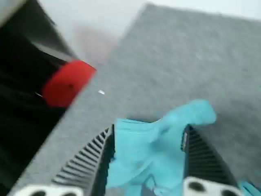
Operator: What's the camera depth reading for the surface at (152, 165)? Roughly is fine. Use a full sentence.
Robot: The distance between the lens and the surface at (152, 165) is 27 centimeters.
Operator: How far away does the surface at (83, 12) sit from the point where this was shot? Roughly is fine. Use a full sentence.
Robot: The camera sees the surface at (83, 12) at a depth of 70 centimeters.
Operator: As seen in the photo, which lies farther from the camera: the surface at (65, 188) or the surface at (159, 41)? Use a full sentence.
Robot: Comparing the surface at (65, 188) with the surface at (159, 41), the object at greater depth is the surface at (159, 41).
Operator: Pick the farther one: the surface at (57, 43) or the surface at (96, 75). Use a full sentence.
Robot: Depth comparison of the surface at (57, 43) and the surface at (96, 75): the farther is the surface at (57, 43).
Operator: Calculate the distance from the surface at (159, 41) to the surface at (57, 43). Roughly is fine. Use a full sentence.
Robot: The distance from the surface at (159, 41) to the surface at (57, 43) is 82 centimeters.
Operator: From the camera, how far is the surface at (168, 63)? Roughly is fine. Use a full sentence.
Robot: The surface at (168, 63) has a depth from the camera of 38 centimeters.
Operator: need distance the surface at (152, 165) to the surface at (96, 75)
Roughly is fine. Use a full sentence.
Robot: The distance separating the surface at (152, 165) and the surface at (96, 75) is roughly 24 centimeters.
Operator: what is distance between the surface at (168, 63) and the surface at (83, 12)
Roughly is fine. Use a full sentence.
Robot: The distance separating the surface at (168, 63) and the surface at (83, 12) is roughly 48 centimeters.
